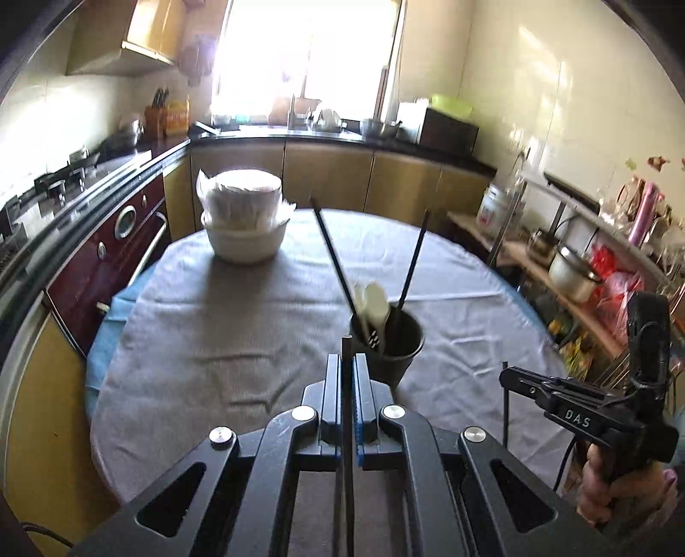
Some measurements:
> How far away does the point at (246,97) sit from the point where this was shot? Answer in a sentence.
The depth is 1.24 m.
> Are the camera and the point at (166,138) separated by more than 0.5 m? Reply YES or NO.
YES
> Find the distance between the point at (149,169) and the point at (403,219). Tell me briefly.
1.25 m or so.
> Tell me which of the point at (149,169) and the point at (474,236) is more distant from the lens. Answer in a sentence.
It's the point at (474,236).
